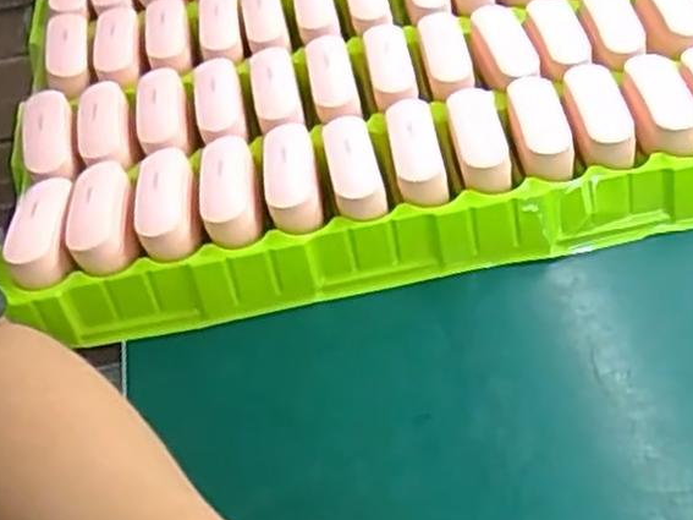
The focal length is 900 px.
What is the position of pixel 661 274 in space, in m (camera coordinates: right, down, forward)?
(0.146, 0.007, 0.406)

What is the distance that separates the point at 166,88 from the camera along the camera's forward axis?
497 mm

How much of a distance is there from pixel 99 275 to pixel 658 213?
0.867 ft

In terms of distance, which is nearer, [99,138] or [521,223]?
[521,223]

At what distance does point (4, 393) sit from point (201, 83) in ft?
0.804

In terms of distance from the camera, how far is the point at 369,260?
16.78 inches

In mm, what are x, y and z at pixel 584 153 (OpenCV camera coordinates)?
(117, -52, 434)

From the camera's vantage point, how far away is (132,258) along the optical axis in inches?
17.07

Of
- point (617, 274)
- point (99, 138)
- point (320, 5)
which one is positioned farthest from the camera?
point (320, 5)

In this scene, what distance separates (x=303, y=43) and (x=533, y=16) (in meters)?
0.131

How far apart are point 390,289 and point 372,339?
0.103ft

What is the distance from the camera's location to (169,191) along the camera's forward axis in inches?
17.26

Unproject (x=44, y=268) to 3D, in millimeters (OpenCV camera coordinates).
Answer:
(-138, 5, 423)

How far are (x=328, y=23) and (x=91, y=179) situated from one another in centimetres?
16.8

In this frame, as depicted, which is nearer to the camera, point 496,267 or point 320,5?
point 496,267

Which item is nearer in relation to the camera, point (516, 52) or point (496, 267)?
point (496, 267)

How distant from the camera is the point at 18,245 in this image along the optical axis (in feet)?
1.391

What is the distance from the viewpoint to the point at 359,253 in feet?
1.395

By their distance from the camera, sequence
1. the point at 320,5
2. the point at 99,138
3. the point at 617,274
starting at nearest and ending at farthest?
the point at 617,274 → the point at 99,138 → the point at 320,5

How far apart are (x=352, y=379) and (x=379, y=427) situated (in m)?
0.029

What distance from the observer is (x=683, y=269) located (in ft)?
1.330

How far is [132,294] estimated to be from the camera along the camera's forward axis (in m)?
0.427

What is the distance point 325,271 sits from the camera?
1.403 feet
